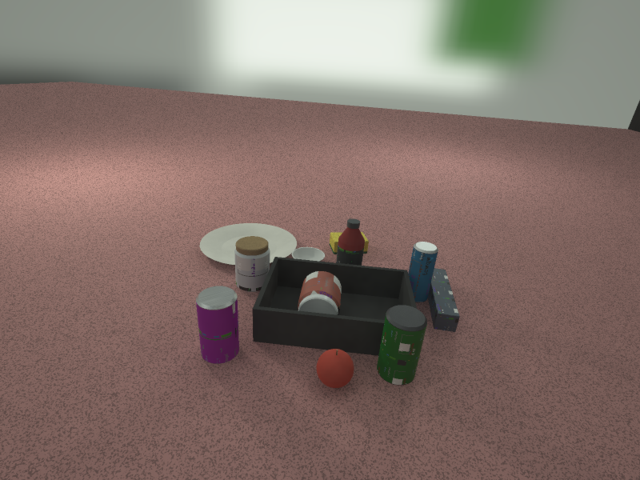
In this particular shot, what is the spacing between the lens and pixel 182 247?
1007 mm

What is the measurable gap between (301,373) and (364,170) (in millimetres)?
1400

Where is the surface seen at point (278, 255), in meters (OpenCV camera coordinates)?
(-0.112, 0.041, 0.977)

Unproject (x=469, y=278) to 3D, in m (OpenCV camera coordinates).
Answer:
(0.389, 0.099, 0.958)

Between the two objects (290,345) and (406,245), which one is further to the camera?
(406,245)

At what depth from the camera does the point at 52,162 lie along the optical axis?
1.648m

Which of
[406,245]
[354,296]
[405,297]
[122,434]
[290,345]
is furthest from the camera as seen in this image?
[406,245]

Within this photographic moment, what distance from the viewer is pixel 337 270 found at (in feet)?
2.718

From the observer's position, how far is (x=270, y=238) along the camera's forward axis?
1.080 meters

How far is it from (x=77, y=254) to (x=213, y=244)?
0.335m

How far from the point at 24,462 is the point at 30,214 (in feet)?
3.047

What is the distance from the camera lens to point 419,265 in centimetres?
79.7

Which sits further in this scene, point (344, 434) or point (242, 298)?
point (242, 298)

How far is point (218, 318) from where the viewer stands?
588 millimetres

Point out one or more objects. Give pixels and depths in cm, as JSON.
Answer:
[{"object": "box", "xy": [442, 302], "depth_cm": 77.5}, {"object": "can", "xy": [401, 344], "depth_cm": 57.6}, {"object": "plate", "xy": [227, 237], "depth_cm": 106.6}]

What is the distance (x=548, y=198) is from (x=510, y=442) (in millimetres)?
1417

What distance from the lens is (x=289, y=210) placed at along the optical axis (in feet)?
4.308

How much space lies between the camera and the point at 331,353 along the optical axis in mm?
597
